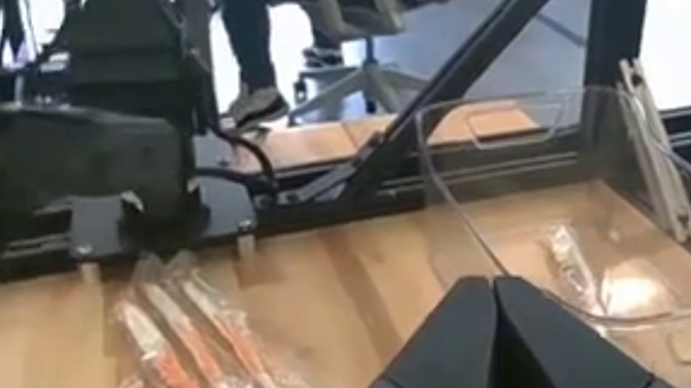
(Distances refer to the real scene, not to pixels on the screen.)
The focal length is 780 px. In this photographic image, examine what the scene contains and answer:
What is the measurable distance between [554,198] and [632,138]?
0.079 meters

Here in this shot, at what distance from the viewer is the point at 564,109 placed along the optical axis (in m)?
0.650

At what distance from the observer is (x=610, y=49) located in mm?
603

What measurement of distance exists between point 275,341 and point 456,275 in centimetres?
13.6

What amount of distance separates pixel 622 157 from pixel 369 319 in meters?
0.261

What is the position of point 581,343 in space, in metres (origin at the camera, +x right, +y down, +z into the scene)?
(0.025, 0.016, 0.081)

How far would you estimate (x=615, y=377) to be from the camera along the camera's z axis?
2.83 inches

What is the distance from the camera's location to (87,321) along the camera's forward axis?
0.520 m

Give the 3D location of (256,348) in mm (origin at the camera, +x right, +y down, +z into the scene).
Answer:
(-53, 94, 489)

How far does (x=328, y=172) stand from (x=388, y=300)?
148 millimetres

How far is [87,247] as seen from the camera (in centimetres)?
56.1

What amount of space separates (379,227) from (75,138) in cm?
38.6

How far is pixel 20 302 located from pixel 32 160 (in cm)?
33.6

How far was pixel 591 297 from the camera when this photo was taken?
1.693ft

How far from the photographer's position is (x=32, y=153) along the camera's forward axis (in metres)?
0.238

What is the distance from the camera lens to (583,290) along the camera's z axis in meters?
0.522

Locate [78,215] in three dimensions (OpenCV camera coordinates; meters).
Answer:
(-0.192, 0.015, 0.592)

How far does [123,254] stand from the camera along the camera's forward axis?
1.838 ft
